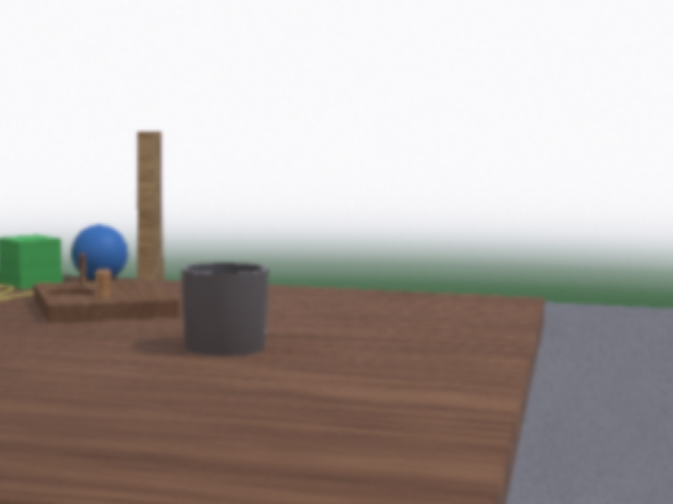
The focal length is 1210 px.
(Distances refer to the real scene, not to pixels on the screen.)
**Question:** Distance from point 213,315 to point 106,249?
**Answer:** around 34 centimetres

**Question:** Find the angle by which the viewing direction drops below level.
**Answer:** around 7°

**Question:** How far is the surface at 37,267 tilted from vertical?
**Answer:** around 0°

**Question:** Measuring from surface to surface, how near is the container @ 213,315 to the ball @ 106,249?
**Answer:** around 29 centimetres

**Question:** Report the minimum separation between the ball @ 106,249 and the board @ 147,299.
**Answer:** around 7 centimetres

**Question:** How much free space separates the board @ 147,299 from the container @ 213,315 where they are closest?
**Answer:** around 10 centimetres

